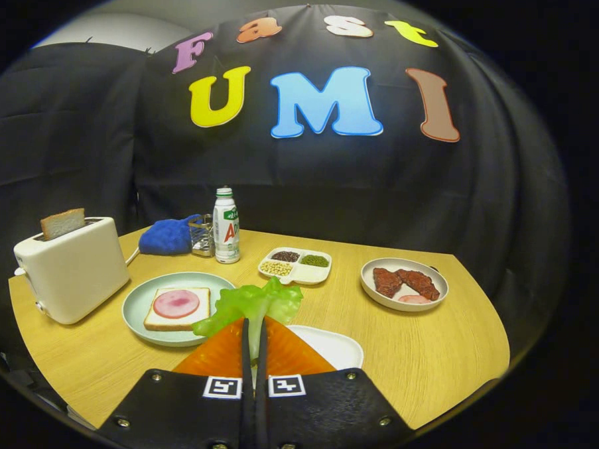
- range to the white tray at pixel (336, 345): 263 millimetres
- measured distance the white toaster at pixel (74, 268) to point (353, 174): 723 millimetres
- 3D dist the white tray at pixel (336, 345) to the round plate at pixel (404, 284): 240 millimetres
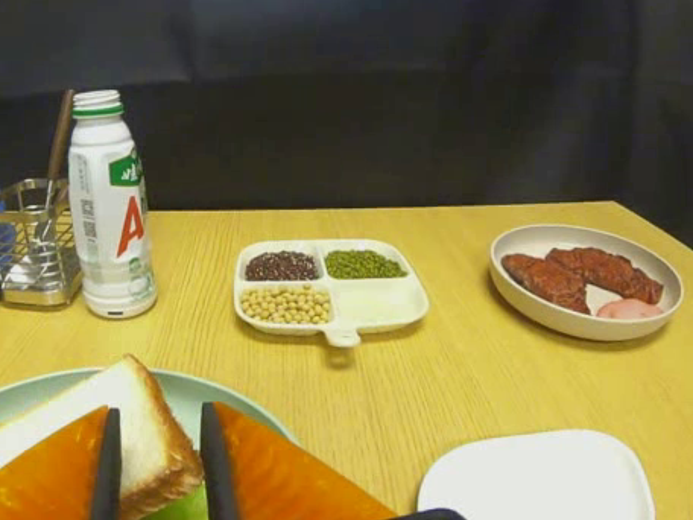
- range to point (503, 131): 635 millimetres
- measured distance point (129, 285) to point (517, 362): 324 millimetres
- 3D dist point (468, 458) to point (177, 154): 518 millimetres
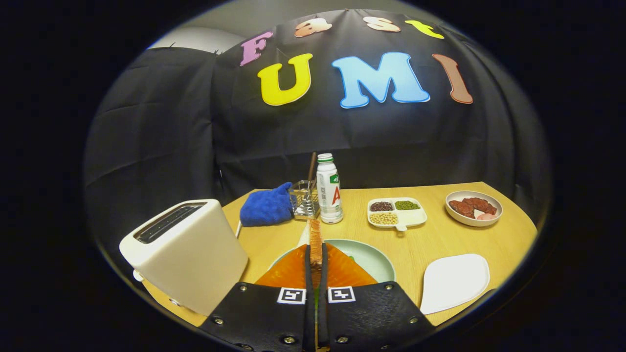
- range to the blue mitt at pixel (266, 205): 452 millimetres
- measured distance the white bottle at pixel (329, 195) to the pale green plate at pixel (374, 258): 209 millimetres
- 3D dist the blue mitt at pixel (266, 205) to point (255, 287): 405 millimetres
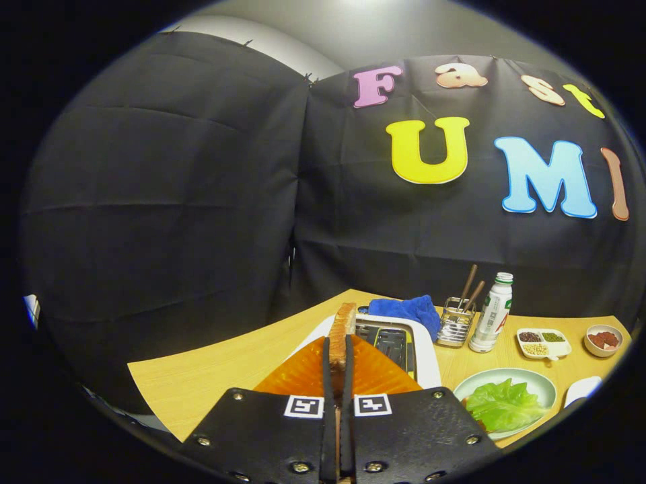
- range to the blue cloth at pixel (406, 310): 469 millimetres
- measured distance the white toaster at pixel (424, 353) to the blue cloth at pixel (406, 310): 340 millimetres
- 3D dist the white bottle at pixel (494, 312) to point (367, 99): 1040 millimetres
